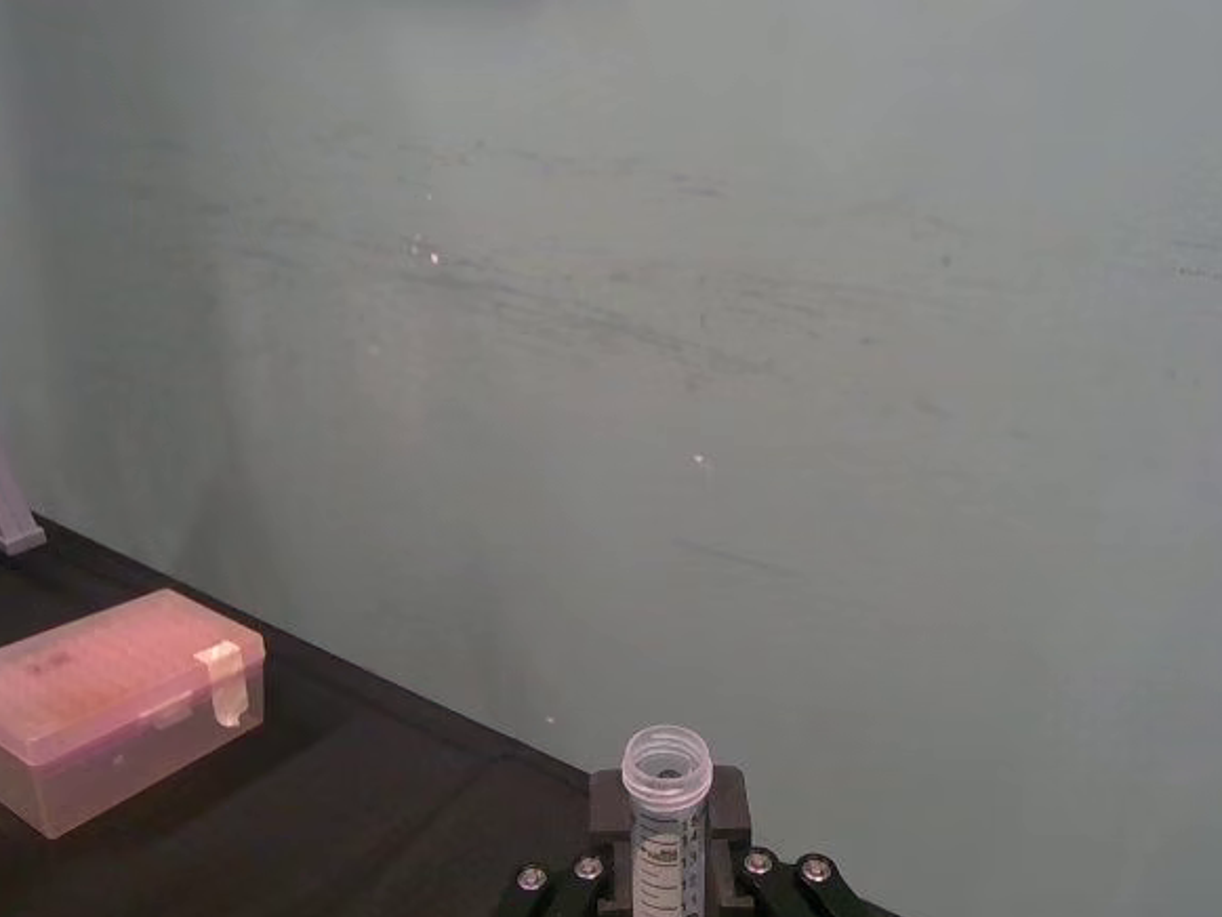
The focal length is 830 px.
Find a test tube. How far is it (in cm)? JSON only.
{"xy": [667, 764], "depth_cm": 15.4}
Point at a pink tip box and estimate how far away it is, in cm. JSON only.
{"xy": [78, 714], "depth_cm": 36.3}
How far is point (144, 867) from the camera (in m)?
0.357
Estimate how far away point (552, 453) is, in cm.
82.0
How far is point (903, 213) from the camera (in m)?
0.608
